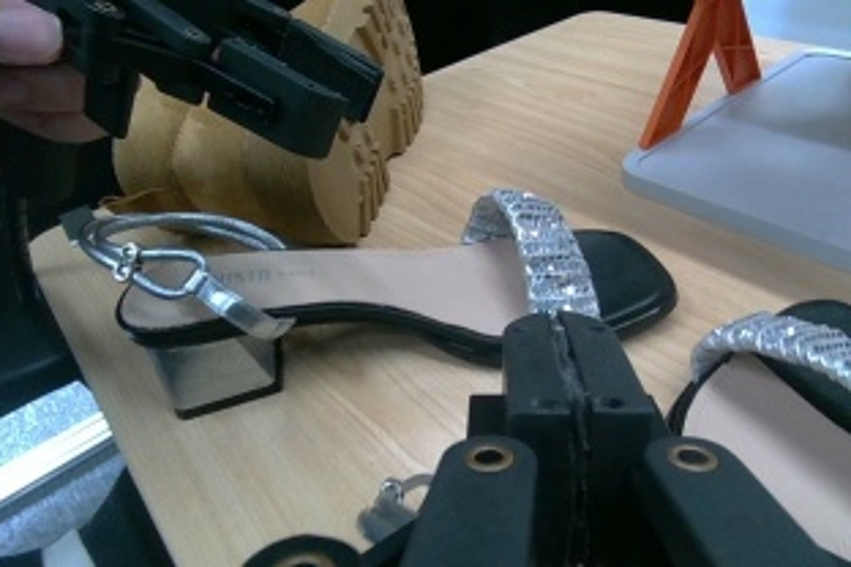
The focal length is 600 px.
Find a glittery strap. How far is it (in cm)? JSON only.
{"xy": [786, 339], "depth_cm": 20.0}
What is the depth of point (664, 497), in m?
0.06
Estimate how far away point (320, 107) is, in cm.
19.1
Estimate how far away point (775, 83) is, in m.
0.44
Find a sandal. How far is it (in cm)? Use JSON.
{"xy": [451, 293], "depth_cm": 28.3}
